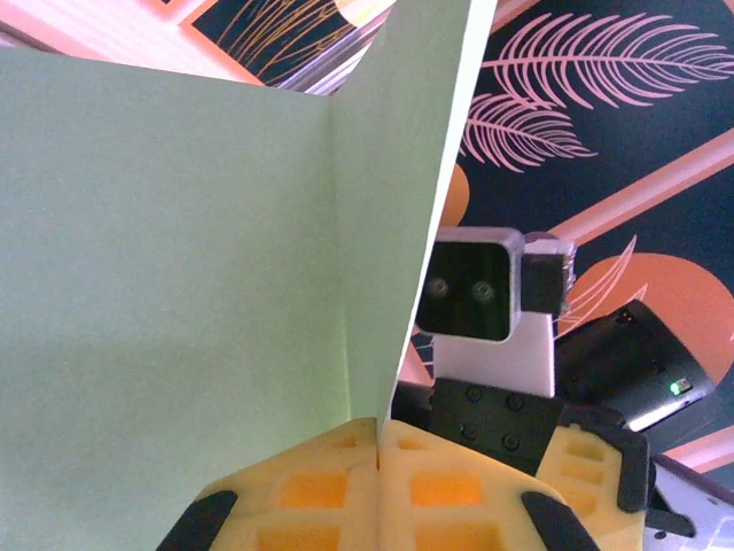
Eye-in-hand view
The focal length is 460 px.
Side offset from my fingertips to the paper at (189, 327)?
Options: 0.060 m right | 0.060 m left
0.060 m left
How far past the fingertips, in the pointing direction, is the paper at (189, 327)?
Options: 0.251 m | 0.058 m | 0.523 m | 0.120 m
0.058 m
